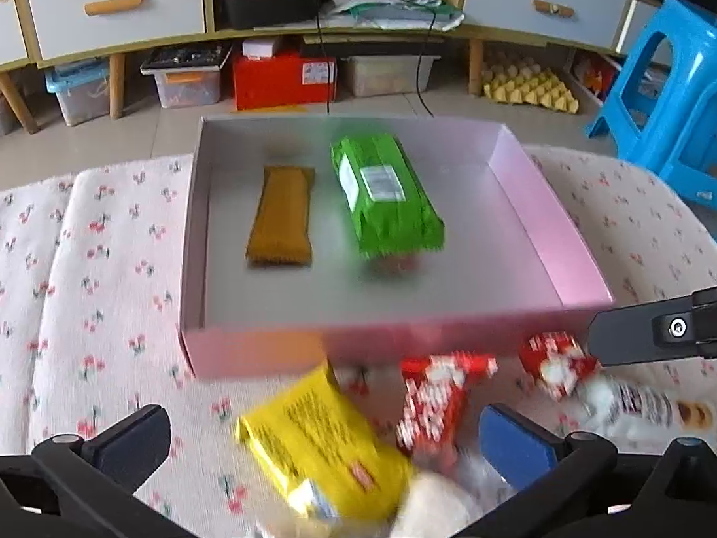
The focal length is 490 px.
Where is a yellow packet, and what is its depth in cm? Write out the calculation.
Pixel: (308, 439)
Opposite edges: (283, 494), (368, 423)
Size in the image = √((368 - 283)² + (494 - 423)²) = 111 px
True size ≈ 5.2 cm
Depth = focal length · true size / size in the image = 490 · 5.2 / 111 = 23.0 cm
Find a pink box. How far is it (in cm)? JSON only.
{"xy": [515, 273], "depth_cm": 32.6}
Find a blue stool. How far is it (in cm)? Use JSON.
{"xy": [704, 58], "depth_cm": 62.2}
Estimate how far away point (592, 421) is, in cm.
23.6
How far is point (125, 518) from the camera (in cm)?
6.5
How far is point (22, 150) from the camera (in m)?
0.930
